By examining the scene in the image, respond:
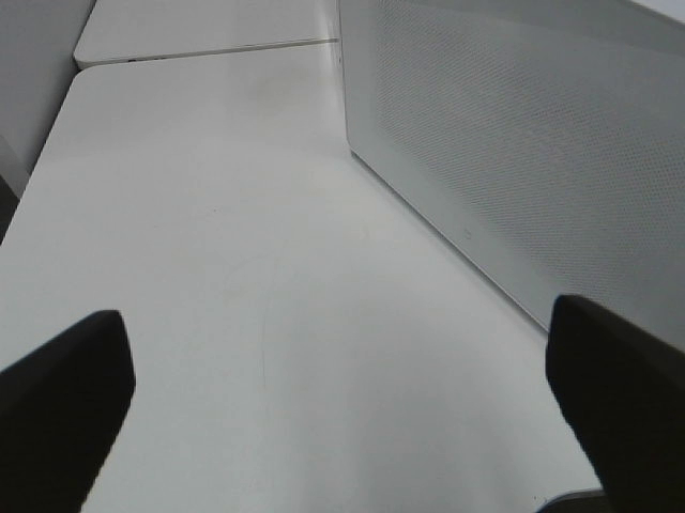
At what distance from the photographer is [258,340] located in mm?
413

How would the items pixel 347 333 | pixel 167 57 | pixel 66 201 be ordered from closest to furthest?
pixel 347 333
pixel 66 201
pixel 167 57

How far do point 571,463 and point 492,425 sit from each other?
0.165ft

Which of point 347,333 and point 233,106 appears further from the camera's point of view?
point 233,106

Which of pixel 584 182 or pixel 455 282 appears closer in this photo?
pixel 584 182

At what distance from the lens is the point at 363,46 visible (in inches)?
17.26

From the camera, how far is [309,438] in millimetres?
358

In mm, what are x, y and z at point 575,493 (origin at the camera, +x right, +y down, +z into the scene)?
(143, 159, 326)

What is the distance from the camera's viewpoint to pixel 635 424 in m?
0.092

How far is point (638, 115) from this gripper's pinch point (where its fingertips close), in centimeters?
21.2

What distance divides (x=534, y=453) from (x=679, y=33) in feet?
0.836

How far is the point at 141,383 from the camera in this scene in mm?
397

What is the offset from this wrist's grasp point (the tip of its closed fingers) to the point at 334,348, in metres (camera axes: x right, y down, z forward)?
(-0.005, 0.057, 0.281)

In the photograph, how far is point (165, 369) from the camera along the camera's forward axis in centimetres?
40.3

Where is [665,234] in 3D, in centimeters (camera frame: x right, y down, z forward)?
(16.4, 0.1, 26.9)

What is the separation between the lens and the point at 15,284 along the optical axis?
0.472 metres

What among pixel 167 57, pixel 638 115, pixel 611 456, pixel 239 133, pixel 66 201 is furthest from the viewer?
pixel 167 57

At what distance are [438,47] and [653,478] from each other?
0.317 metres

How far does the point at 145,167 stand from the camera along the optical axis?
56.6cm

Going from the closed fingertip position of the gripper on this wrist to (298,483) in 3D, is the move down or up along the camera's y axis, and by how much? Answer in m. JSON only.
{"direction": "down", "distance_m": 0.129}

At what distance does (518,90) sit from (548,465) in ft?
0.765

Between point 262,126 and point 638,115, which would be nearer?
point 638,115

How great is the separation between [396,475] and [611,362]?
274mm

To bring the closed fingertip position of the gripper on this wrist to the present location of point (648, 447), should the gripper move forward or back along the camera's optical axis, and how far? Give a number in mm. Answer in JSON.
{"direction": "back", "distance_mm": 32}

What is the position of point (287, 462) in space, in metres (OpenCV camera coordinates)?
(-0.035, 0.151, 0.349)

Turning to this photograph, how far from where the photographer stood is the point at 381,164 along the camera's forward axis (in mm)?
507

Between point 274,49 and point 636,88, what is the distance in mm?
542
